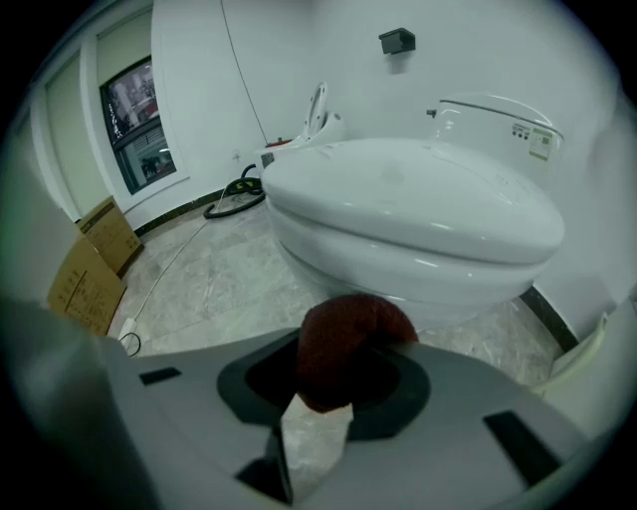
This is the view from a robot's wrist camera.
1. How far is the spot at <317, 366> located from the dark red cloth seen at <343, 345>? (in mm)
19 mm
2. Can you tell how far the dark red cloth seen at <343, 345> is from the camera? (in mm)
73 mm
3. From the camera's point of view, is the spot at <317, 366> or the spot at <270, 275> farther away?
The spot at <270, 275>
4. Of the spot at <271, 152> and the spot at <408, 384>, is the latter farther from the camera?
No
